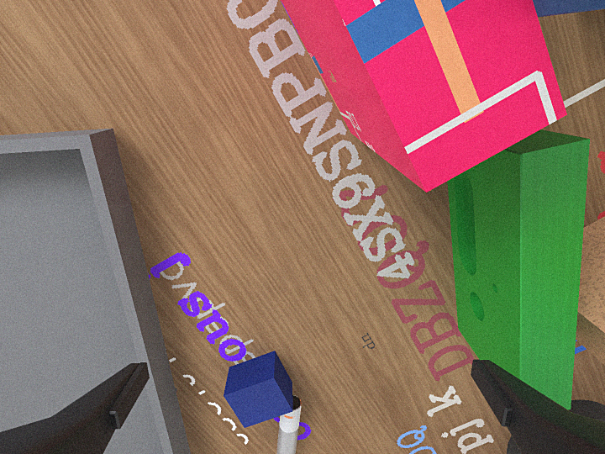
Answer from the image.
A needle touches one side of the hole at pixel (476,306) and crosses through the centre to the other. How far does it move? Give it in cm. 1.7
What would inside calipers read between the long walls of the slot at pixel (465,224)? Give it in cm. 2.2
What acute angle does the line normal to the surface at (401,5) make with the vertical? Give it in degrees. 0
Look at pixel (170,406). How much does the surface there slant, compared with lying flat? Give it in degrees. 90
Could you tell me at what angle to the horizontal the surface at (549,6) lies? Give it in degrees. 80
